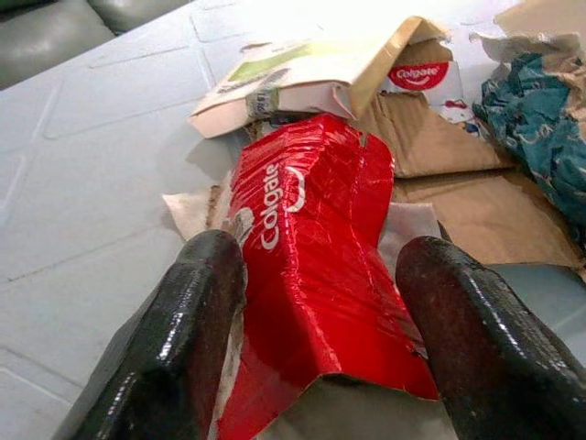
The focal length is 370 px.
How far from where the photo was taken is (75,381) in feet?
0.333

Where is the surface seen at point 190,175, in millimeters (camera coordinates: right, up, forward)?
(-47, 20, 167)

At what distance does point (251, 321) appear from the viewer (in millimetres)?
96

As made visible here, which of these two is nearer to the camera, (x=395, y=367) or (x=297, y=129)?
(x=395, y=367)

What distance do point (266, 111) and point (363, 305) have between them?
0.104m

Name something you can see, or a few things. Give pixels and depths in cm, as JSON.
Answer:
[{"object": "crushed red Colgate carton", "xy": [310, 221], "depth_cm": 11.0}]

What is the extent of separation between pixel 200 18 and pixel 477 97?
0.923ft

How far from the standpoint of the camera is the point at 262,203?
121 millimetres

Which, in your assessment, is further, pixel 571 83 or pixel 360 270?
pixel 571 83

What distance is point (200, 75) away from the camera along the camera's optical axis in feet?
0.831

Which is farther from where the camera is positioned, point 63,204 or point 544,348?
point 63,204

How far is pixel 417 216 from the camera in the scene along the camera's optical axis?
5.04 inches

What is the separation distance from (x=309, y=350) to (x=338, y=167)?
7.2cm

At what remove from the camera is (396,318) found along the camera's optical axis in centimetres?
10.0

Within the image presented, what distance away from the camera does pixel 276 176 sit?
0.410 ft

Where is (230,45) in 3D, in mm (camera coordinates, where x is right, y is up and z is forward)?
(-52, 138, 294)

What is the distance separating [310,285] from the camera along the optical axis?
9.2 centimetres

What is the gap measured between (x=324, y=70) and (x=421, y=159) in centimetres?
5.7
